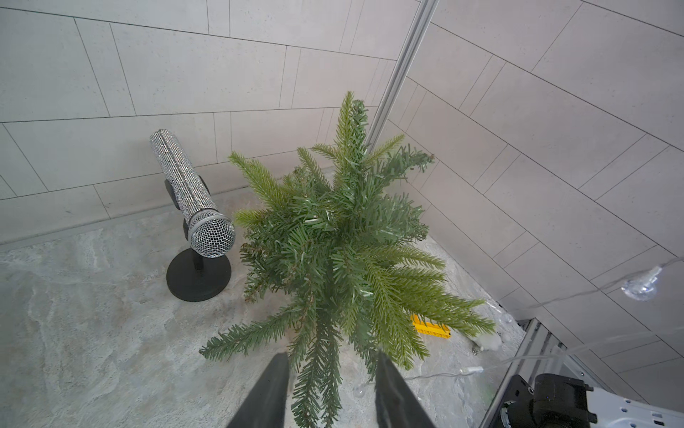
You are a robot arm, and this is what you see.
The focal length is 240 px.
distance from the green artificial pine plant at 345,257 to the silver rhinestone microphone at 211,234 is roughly fifteen centimetres
